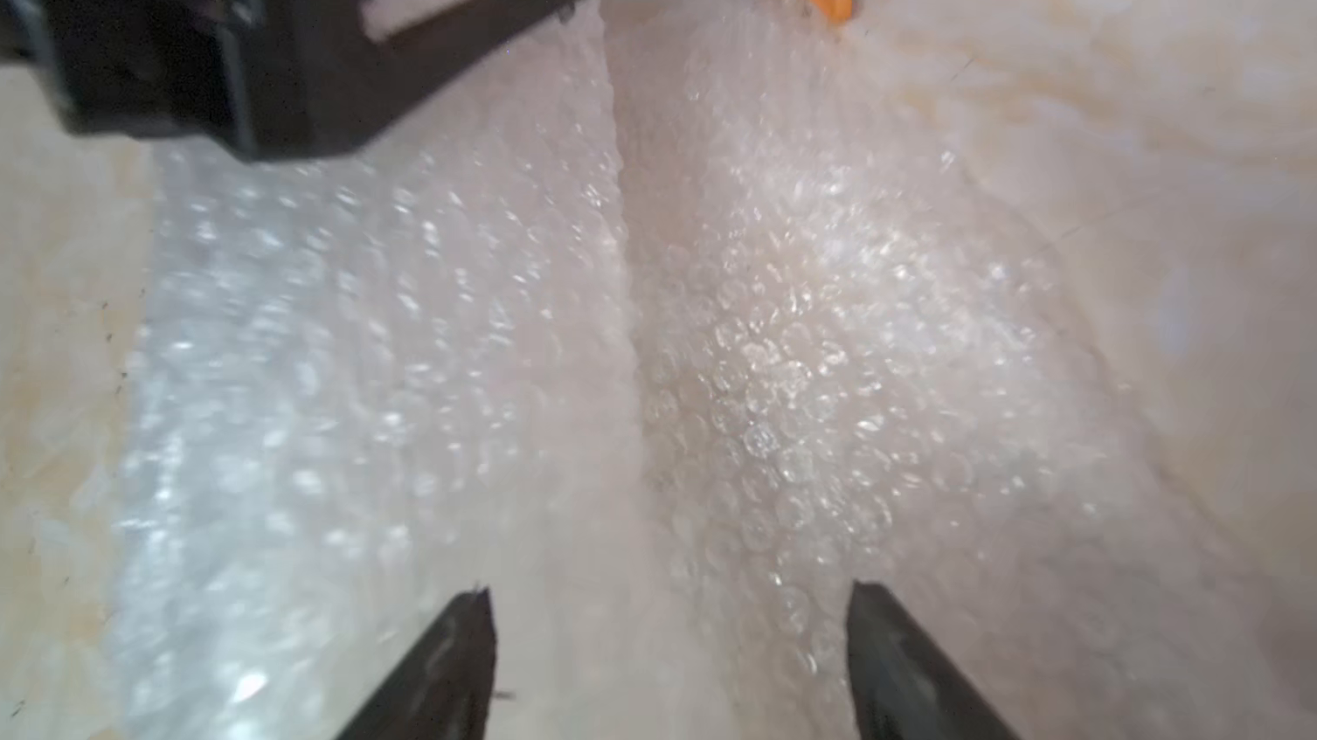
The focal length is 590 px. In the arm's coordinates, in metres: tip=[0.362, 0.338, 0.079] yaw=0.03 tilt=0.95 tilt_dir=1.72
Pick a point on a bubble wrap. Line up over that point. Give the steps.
Bubble wrap: pixel (648, 355)
Going straight down, the gripper lands at: (705, 639)
Offset right in the picture ≈ -0.016 m
Offset up in the picture ≈ 0.073 m
Picture right, in the arm's axes = (cos(yaw), sin(yaw)) = (cos(0.03), sin(0.03)) = (1.000, 0.030)
Picture up, in the arm's axes = (-sin(yaw), cos(yaw)) = (-0.030, 1.000)
Move = offset right * picture right + offset up * picture up = -0.016 * (1.000, 0.030) + 0.073 * (-0.030, 1.000) = (-0.018, 0.073) m
New position = tip + move = (0.362, 0.338) + (-0.018, 0.073) = (0.344, 0.411) m
Length of the move = sqrt((-0.018)^2 + 0.073^2) = 0.075 m
Already lined up (within 0.02 m)? 0.075 >= 0.02, so no
